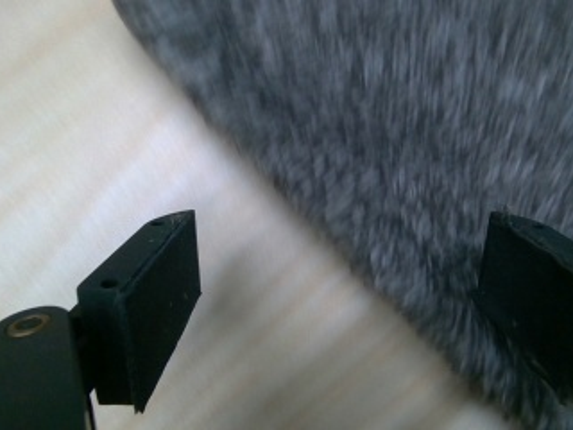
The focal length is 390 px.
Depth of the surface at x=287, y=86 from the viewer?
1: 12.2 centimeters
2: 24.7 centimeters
1
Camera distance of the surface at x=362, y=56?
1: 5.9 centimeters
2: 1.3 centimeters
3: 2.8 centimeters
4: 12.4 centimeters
4
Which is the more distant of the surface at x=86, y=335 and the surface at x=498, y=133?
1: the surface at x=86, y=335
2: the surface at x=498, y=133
2
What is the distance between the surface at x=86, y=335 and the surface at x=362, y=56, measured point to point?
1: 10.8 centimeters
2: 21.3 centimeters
1
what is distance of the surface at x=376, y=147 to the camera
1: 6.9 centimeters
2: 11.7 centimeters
2
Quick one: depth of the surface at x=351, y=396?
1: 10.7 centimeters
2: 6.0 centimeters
1
